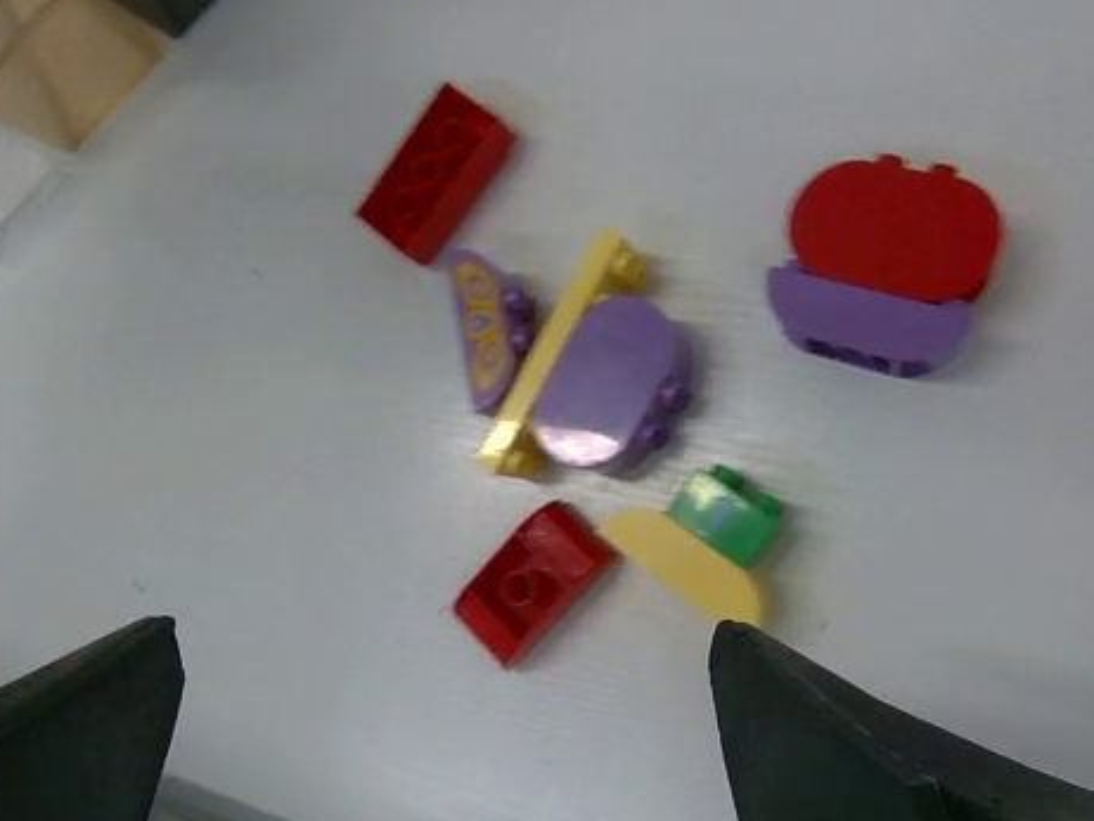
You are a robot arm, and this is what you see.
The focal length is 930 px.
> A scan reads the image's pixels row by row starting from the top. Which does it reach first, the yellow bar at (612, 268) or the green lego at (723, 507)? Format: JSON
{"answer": "the yellow bar"}
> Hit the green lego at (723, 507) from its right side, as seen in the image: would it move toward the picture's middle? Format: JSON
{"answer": "yes"}
